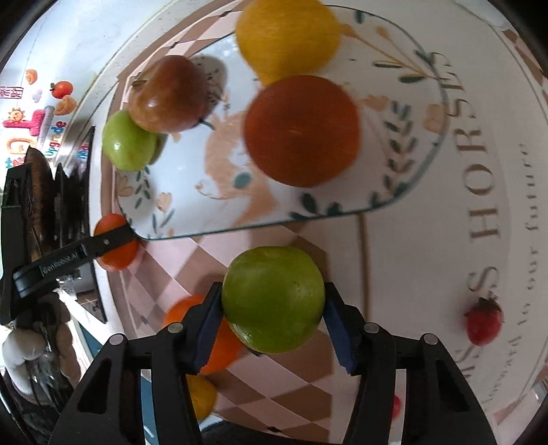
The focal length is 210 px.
Query: How much more distant than the green apple located at <273, 299> is point <110, 261> in centimeters? Tell me briefly.
Result: 8.6 cm.
Query: From the camera, how far is point <274, 371> in centimeters? Tell me briefly.
Result: About 15.0 cm.
Query: Is point <124, 207> less than 40 cm from the camera? True or false?
Result: true
Query: Roughly how far is point <274, 371> from the green apple located at <273, 299> in the actual scene in centimeters? Tell me briefly.
Result: Somewhere around 10.8 cm.
